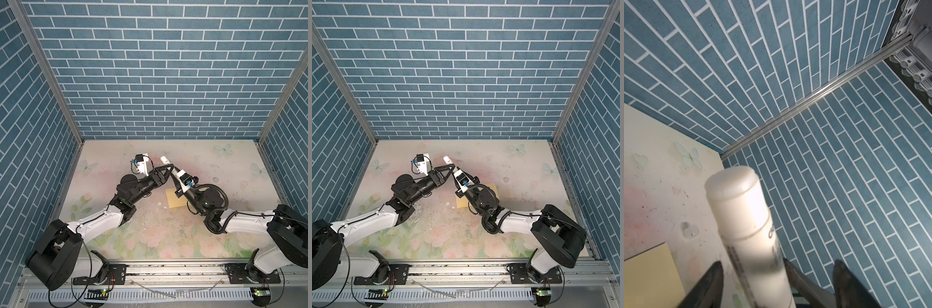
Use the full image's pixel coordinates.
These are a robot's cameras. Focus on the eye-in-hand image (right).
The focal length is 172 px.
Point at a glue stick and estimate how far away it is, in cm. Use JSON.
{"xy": [747, 232], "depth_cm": 7.0}
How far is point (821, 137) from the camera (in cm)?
75.2
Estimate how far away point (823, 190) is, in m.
0.71
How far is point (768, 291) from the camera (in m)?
0.08
